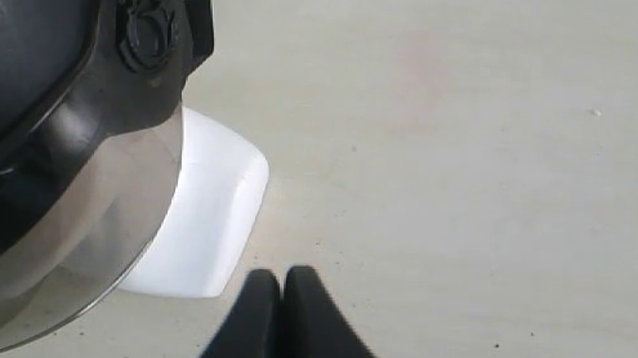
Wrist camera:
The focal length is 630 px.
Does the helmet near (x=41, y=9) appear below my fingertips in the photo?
no

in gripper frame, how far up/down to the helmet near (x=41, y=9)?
up: 42 millimeters

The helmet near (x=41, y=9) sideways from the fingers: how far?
left: 72 millimeters

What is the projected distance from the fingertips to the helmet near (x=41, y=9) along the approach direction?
98 millimeters

